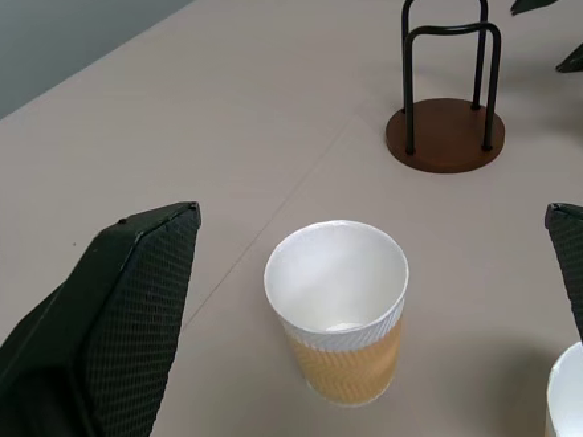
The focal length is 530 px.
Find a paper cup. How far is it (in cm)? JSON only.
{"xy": [337, 276], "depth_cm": 28.8}
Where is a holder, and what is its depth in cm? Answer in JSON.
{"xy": [461, 131], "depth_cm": 45.0}
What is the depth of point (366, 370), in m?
0.260
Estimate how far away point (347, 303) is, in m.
0.291
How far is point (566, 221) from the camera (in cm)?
9.7
